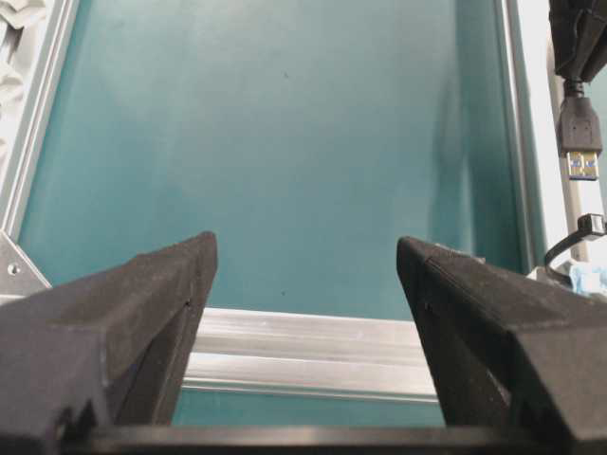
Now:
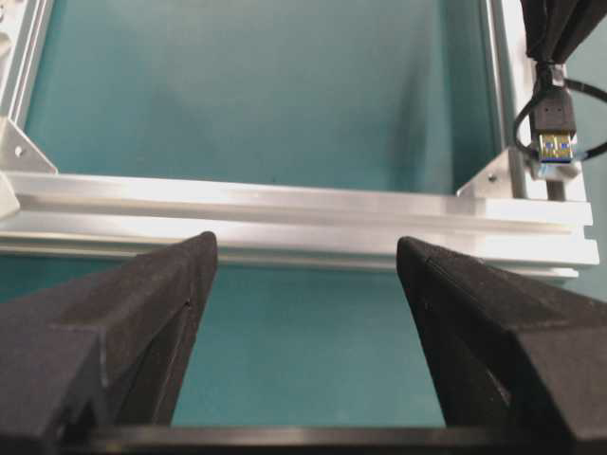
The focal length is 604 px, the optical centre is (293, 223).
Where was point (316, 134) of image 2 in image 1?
[329, 241]
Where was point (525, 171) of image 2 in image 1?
hidden
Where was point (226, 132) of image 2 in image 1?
[233, 238]
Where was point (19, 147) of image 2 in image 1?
[12, 265]
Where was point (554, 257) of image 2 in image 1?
hidden
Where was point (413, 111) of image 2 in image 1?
[433, 216]
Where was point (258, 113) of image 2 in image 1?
[268, 216]
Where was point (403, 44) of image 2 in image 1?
[423, 139]
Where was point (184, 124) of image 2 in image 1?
[189, 229]
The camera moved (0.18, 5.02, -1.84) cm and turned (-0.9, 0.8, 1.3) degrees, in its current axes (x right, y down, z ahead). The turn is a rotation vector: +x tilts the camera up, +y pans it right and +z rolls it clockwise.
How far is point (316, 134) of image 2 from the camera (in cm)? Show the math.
Same point in image 1: (329, 241)
Lens distortion: small
With the camera's turn undone = (329, 241) rotated by (0.9, -0.8, -1.3) degrees = (321, 231)
Shift in y = 231 - 134 = 97 px
Pixels from centre = 231 - 223 = 8 px
Depth = (focal length · move down - pixels from centre · move ahead) / shift = (604 · 5.02 - 8 · (-1.84)) / 97 = (3032.08 - (-14.72)) / 97 = 3046.8 / 97 = 31.4 cm
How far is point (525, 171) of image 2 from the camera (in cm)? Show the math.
Same point in image 1: hidden, so can't triangulate
Depth by eye ≈ 27.8 cm
